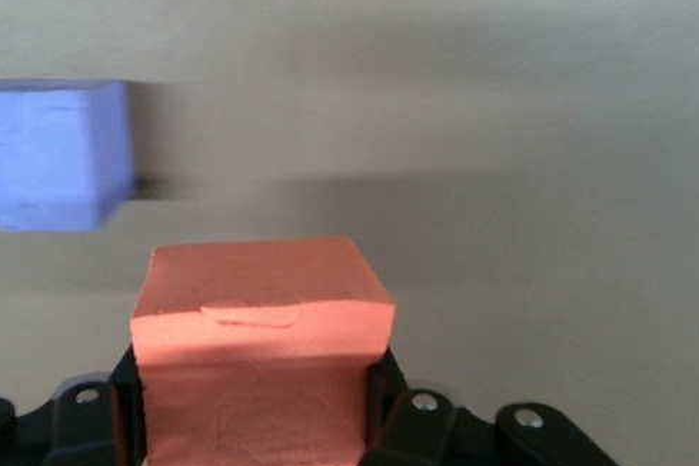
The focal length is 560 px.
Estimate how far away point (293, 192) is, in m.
0.284
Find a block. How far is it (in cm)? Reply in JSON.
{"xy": [258, 335], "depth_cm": 12.6}
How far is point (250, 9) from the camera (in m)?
0.263
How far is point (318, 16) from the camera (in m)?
0.264
